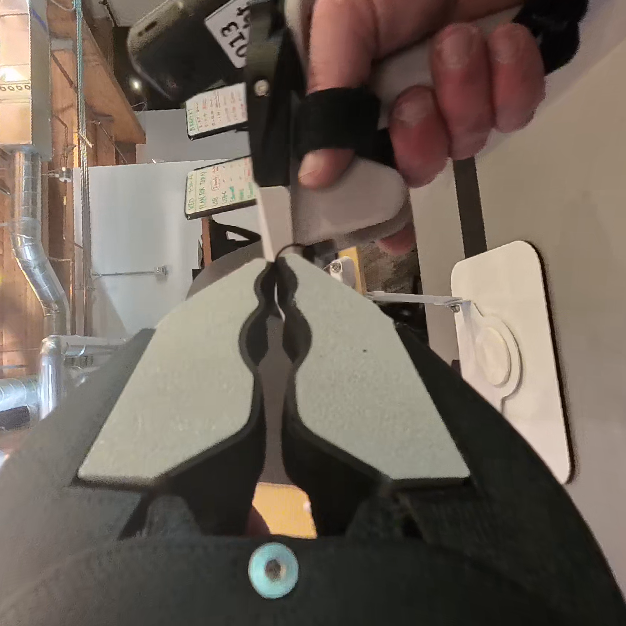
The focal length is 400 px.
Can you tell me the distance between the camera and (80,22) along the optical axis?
433.4 cm

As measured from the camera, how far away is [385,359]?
0.290 ft

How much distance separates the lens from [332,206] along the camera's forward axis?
0.165 meters

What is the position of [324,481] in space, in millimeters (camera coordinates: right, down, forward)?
(1, 29, 72)

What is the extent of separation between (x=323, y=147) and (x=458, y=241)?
0.408 meters

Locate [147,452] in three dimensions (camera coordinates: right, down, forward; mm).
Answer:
(-28, 23, 66)

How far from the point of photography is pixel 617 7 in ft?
0.917

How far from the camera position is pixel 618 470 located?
32.8 cm

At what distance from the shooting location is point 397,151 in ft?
0.555

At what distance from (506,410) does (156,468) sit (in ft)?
1.493

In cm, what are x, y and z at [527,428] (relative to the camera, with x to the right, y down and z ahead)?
(20.7, 11.0, 42.2)

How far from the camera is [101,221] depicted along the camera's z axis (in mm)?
4503

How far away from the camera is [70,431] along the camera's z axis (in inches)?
2.66

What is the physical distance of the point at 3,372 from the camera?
11.095 feet
